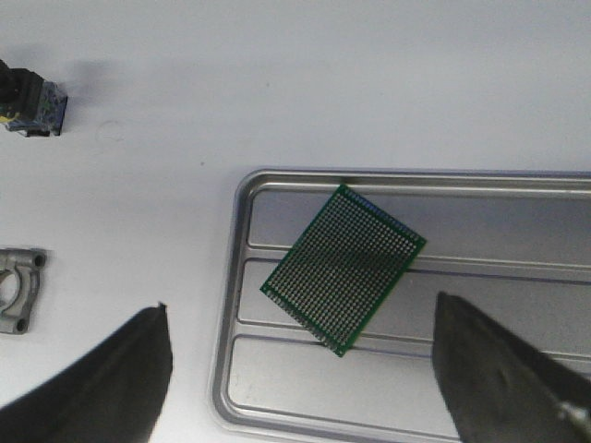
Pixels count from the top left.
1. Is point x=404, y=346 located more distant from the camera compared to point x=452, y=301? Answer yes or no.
yes
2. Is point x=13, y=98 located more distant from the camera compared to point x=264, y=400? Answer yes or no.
yes
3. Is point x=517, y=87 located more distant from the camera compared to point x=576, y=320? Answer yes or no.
yes
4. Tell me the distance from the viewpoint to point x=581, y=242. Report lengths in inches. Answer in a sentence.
I'd estimate 9.3 inches.
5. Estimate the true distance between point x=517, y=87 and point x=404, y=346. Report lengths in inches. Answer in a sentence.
The distance is about 6.5 inches.
